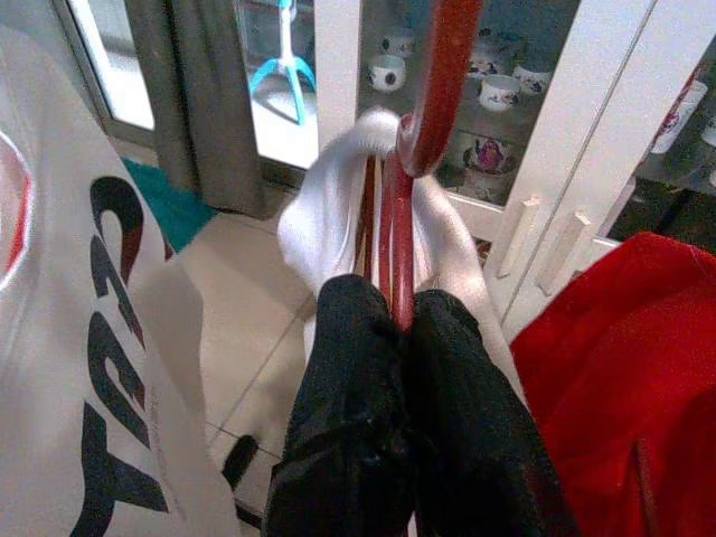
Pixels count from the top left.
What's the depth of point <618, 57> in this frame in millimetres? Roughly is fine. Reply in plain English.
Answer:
It's roughly 473 millimetres from the lens.
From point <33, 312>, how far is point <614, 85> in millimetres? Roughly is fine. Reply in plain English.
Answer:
My estimate is 564 millimetres.
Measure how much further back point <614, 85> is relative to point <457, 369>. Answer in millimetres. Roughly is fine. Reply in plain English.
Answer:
The gap is 428 millimetres.
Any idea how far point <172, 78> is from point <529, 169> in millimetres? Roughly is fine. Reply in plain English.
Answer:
Roughly 806 millimetres.
